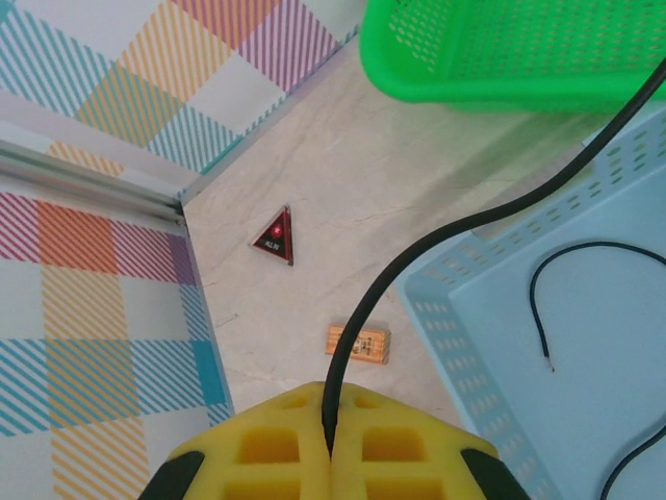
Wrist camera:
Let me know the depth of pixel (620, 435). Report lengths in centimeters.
26.4
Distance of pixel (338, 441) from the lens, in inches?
2.6
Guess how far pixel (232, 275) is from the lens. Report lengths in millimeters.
496
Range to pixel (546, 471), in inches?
11.1
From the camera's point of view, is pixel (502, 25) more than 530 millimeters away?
no
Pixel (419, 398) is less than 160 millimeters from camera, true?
no
